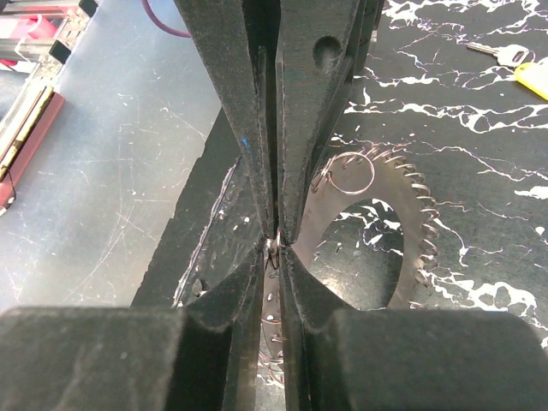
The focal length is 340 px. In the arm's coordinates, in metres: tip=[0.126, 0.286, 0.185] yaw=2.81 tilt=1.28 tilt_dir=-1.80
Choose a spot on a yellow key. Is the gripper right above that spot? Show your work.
Yellow key: at (532, 74)
Going straight down, the gripper lands at: (271, 253)
Gap right in the picture ~ 0.194 m
Gap up in the picture ~ 0.189 m
Picture right, in the arm's axes = (cos(yaw), sin(yaw)) = (cos(2.81), sin(2.81)) = (-0.946, 0.326)
Picture up, in the arm's axes = (-sin(yaw), cos(yaw)) = (-0.326, -0.946)
Move = gap right * picture right + gap up * picture up = 0.194 * (-0.946, 0.326) + 0.189 * (-0.326, -0.946) = (-0.245, -0.116) m
Goal = tip + move = (0.126, 0.286) + (-0.245, -0.116) = (-0.119, 0.170) m
Distance to move = sqrt((-0.245)**2 + (-0.116)**2) = 0.271 m
Lined up (within 0.02 m)? 0.271 >= 0.02, so no
